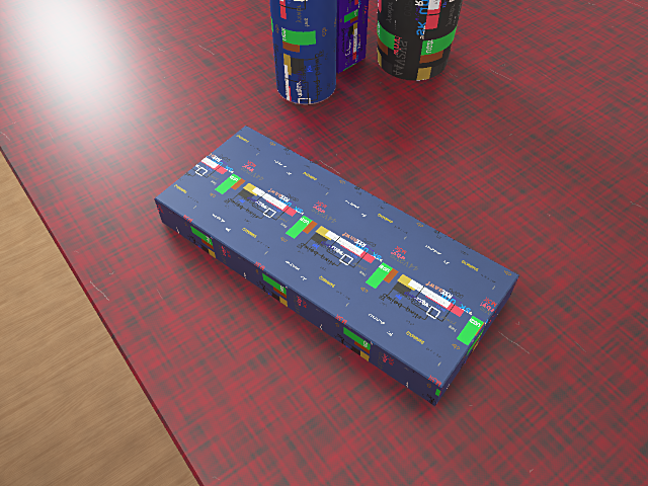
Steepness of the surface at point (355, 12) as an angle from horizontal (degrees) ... 90 degrees
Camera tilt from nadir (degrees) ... 38 degrees
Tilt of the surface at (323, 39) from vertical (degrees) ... 0 degrees
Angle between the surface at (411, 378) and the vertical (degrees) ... 0 degrees
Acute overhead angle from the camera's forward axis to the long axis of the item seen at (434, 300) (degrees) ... 52 degrees
